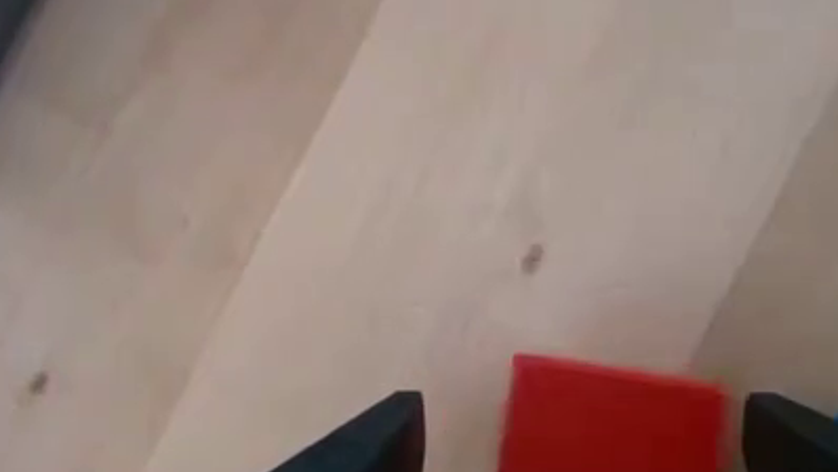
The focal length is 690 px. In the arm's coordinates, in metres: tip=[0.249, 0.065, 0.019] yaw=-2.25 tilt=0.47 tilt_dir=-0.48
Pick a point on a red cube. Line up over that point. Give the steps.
Red cube: pixel (609, 451)
Spot straight below the gripper: (582, 432)
Gap right in the picture ~ 0.004 m
Gap up in the picture ~ -0.003 m
Picture right, in the arm's axes = (cos(yaw), sin(yaw)) = (cos(-2.25), sin(-2.25)) = (-0.628, -0.778)
Picture up, in the arm's axes = (-sin(yaw), cos(yaw)) = (0.778, -0.628)
Move = gap right * picture right + gap up * picture up = 0.004 * (-0.628, -0.778) + (-0.003) * (0.778, -0.628) = (-0.005, -0.001) m
Target = tip + move = (0.249, 0.065) + (-0.005, -0.001) = (0.244, 0.064) m
Distance to move = sqrt((-0.005)**2 + (-0.001)**2) = 0.005 m
Lined up before moving (within 0.02 m)? 0.005 < 0.02, so yes
